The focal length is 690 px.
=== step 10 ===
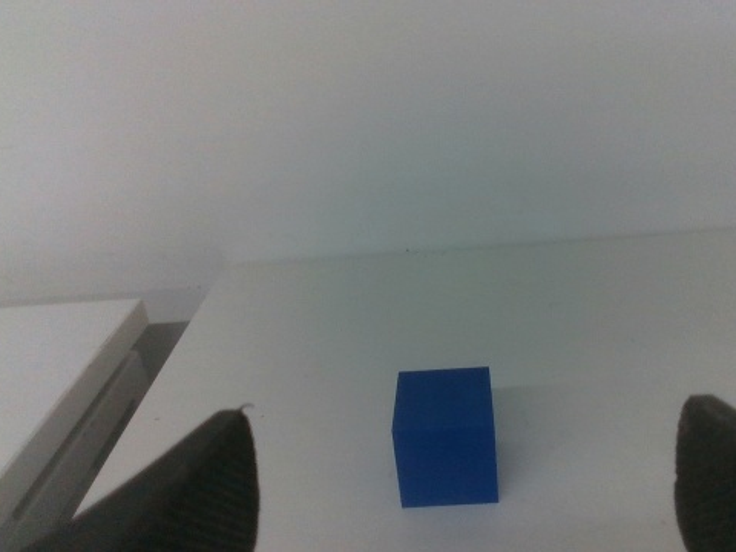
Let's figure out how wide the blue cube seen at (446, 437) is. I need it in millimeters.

Roughly 49 mm

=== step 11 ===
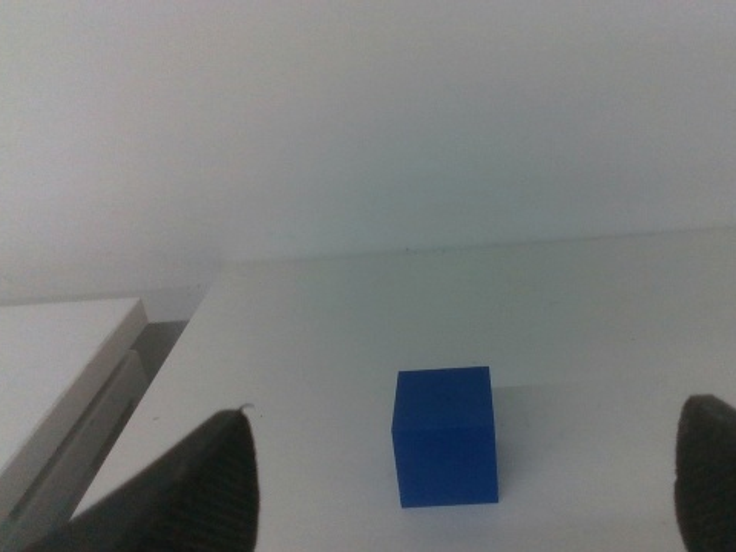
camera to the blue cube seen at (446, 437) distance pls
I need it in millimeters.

Roughly 337 mm

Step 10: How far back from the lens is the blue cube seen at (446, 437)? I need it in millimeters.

Roughly 337 mm

